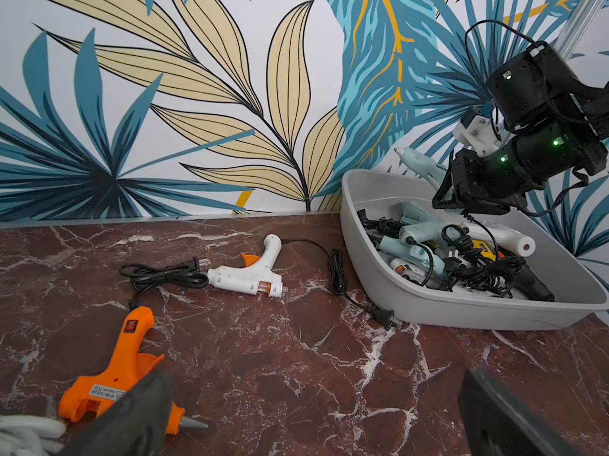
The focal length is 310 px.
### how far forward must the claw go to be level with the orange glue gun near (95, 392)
11.4 cm

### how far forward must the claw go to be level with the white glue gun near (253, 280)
27.5 cm

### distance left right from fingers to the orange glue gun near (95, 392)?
19.8 cm to the left

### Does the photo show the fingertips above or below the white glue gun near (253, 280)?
Below

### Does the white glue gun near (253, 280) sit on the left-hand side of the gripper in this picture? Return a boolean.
True

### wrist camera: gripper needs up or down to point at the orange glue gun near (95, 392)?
Down

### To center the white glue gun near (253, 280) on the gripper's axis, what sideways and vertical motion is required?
8.6 cm to the left, 18.6 cm down

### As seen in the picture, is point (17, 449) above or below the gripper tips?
Below

